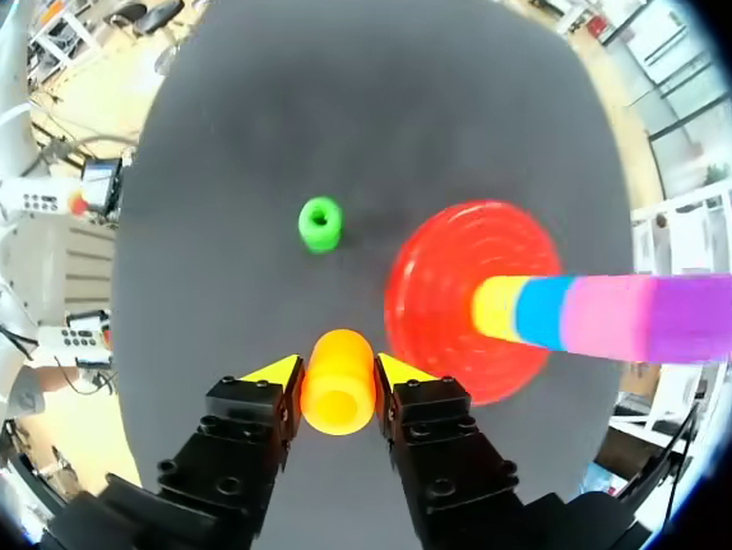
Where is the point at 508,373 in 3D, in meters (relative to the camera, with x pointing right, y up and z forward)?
(0.119, -0.082, 0.191)

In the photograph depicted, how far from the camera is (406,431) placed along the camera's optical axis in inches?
2.76

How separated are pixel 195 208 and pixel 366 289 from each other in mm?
158

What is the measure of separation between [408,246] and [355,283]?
4.8 centimetres

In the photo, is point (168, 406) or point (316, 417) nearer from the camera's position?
point (316, 417)

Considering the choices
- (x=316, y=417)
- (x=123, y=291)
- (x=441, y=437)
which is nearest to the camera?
(x=441, y=437)

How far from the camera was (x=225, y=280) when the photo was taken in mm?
192

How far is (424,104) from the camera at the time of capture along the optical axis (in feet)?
0.693

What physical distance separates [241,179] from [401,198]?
0.131 meters

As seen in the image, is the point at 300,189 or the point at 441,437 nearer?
the point at 441,437

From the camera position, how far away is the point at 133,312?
0.181 meters

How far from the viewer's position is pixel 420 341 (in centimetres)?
18.4

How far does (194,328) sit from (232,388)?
14.9 cm

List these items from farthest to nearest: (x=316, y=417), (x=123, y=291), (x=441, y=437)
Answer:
(x=123, y=291) → (x=316, y=417) → (x=441, y=437)

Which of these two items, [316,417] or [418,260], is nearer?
[316,417]

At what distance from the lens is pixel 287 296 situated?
197 millimetres

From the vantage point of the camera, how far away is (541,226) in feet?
0.725

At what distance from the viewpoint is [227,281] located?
0.192 metres

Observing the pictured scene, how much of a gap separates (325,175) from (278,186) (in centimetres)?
3.9

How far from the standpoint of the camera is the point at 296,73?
19.9 centimetres

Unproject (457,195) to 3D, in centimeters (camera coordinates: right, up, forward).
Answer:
(7.8, 6.6, 21.2)

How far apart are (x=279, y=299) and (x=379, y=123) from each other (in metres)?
0.168

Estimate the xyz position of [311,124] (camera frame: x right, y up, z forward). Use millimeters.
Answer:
(-45, 128, 200)
